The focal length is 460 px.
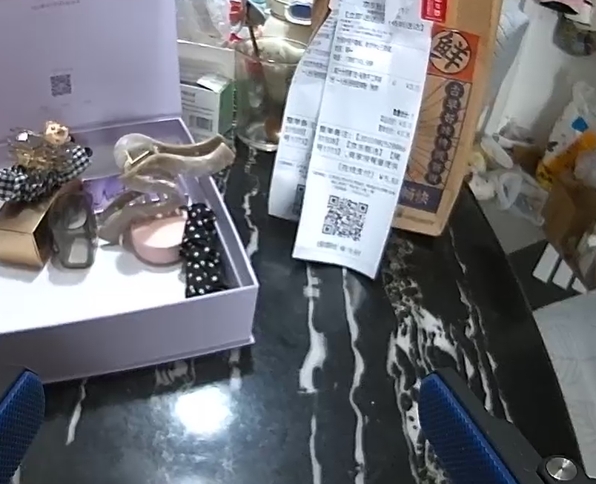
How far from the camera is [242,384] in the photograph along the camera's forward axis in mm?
285

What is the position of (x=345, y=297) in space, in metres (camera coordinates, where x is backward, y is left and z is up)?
(-0.355, -0.037, -0.043)

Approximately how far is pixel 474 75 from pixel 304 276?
210 mm

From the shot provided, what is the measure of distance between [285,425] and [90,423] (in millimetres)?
121

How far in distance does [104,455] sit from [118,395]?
0.140 feet

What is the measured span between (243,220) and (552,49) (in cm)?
197.6

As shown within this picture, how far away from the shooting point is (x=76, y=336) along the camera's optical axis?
0.238 meters

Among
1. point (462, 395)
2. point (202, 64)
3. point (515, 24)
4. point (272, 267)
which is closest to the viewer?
point (462, 395)

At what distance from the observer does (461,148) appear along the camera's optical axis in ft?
1.170

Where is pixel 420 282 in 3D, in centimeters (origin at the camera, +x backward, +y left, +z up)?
(-38.0, -10.5, -3.4)

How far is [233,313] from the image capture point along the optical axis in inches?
11.03

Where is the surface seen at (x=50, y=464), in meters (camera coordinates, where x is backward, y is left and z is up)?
(-0.217, 0.141, -0.134)

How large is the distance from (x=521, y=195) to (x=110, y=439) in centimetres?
193.6

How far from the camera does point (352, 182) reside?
1.179ft

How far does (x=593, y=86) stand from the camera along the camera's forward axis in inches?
65.72

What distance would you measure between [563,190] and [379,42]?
5.534 feet

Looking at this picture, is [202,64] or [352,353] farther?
[202,64]

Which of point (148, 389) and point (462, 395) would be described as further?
point (148, 389)

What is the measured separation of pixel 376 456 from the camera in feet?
0.858

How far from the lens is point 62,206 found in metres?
0.312

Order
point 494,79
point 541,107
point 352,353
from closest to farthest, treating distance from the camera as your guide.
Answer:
point 352,353 < point 494,79 < point 541,107

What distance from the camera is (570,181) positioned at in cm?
167.4

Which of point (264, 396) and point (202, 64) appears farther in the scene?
point (202, 64)
